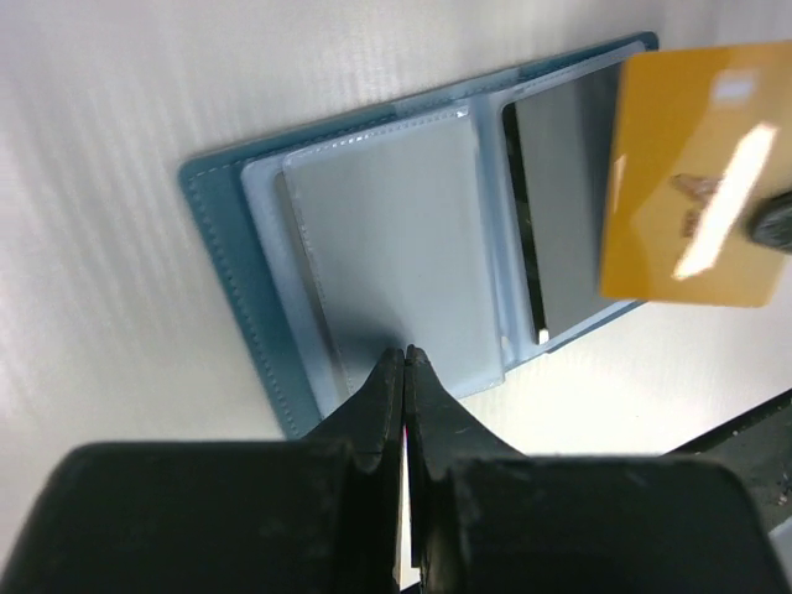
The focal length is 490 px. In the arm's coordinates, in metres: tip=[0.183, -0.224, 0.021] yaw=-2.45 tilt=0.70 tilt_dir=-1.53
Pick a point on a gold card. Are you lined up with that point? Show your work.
Gold card: at (702, 135)
Going straight down, the gripper lands at: (395, 351)
Offset right in the picture ≈ 0.083 m
Offset up in the picture ≈ 0.065 m
Picture right, in the arm's axes = (cos(yaw), sin(yaw)) = (cos(-2.45), sin(-2.45)) = (-0.770, -0.638)
Picture up, in the arm's axes = (-sin(yaw), cos(yaw)) = (0.638, -0.770)
Move = offset right · picture right + offset up · picture up = 0.083 · (-0.770, -0.638) + 0.065 · (0.638, -0.770) = (-0.022, -0.103) m
Target = tip + move = (0.183, -0.224) + (-0.022, -0.103) = (0.161, -0.327) m
Distance to move = √((-0.022)² + (-0.103)²) = 0.105 m
Lined up (within 0.02 m)? 0.105 ≥ 0.02, so no
